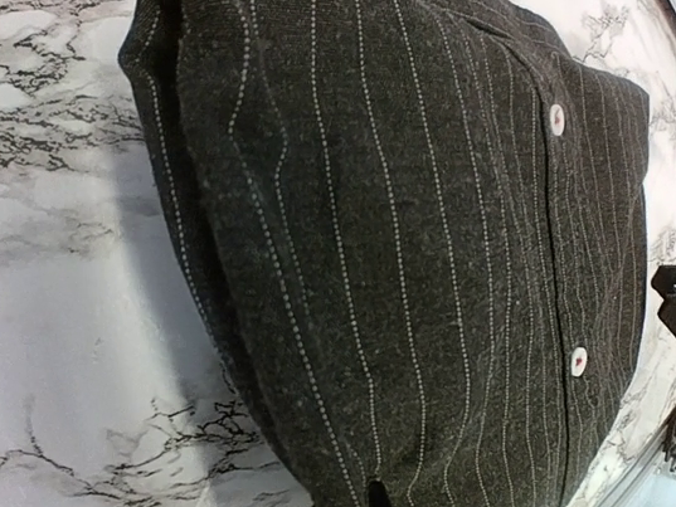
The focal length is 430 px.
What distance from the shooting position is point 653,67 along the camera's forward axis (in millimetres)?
306

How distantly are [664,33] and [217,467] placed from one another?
1.831ft

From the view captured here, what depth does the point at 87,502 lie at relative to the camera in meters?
0.102

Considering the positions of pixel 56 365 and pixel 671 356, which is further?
pixel 671 356

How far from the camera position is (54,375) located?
10.0cm

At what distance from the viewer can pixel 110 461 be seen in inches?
4.20

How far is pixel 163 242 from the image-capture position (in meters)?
0.116

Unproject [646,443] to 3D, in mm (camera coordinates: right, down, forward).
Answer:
(323, 194, 331)

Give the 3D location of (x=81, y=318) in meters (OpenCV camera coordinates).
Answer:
(-0.073, 0.017, 0.104)

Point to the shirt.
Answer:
(417,222)

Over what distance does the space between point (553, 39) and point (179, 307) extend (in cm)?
21.6

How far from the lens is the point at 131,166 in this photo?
0.362ft

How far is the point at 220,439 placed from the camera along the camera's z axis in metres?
0.125

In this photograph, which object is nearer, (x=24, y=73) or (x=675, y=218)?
(x=24, y=73)

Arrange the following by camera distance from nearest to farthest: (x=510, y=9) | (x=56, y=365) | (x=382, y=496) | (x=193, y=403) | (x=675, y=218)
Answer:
(x=382, y=496), (x=56, y=365), (x=193, y=403), (x=510, y=9), (x=675, y=218)

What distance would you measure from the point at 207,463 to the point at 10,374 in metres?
0.068

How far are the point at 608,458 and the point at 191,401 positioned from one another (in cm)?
33.6

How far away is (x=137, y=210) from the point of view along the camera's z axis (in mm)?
112
